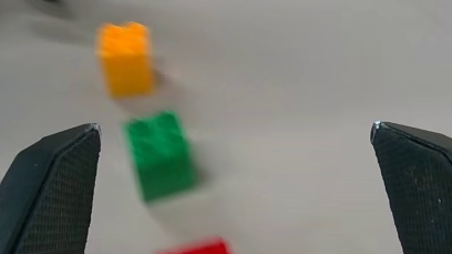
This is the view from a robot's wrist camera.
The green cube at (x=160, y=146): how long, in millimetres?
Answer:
Maybe 44 millimetres.
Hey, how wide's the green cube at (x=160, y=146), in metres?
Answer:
0.029 metres, roughly.
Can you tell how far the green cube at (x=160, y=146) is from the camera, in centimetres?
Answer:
I'd say 23.4 centimetres.
